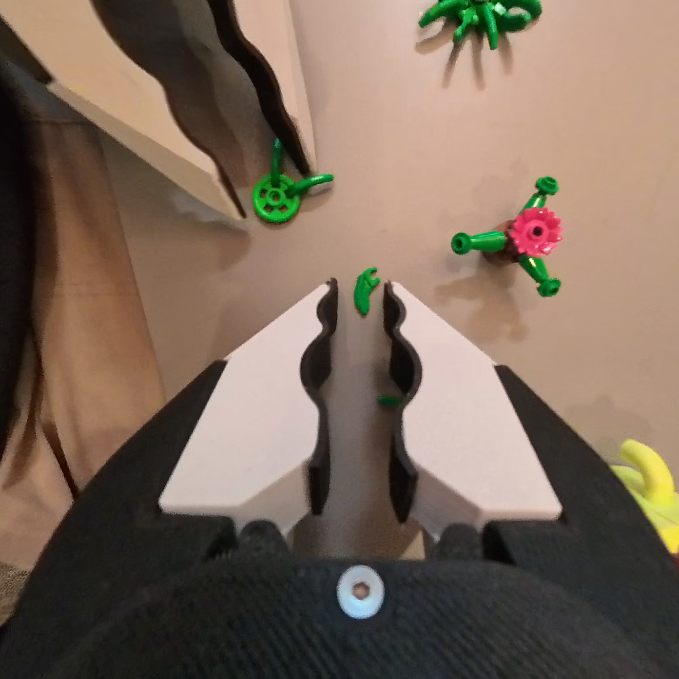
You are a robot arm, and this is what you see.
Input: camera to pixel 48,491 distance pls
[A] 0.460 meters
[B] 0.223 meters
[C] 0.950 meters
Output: [B]
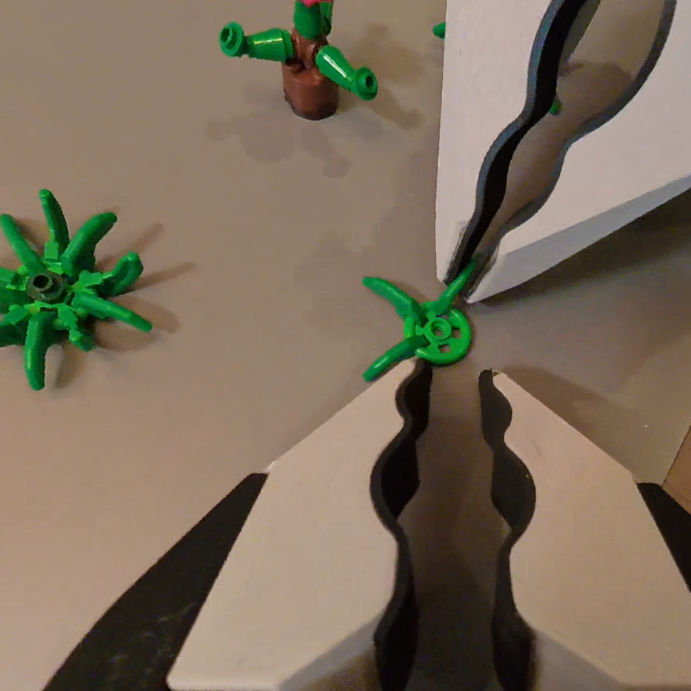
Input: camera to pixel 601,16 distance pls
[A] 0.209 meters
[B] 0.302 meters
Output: [A]
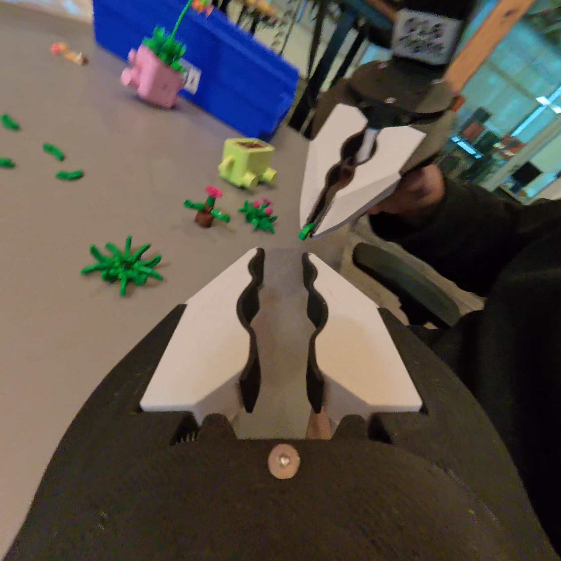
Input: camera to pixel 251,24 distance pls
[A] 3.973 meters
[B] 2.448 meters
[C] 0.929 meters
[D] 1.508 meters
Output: [A]
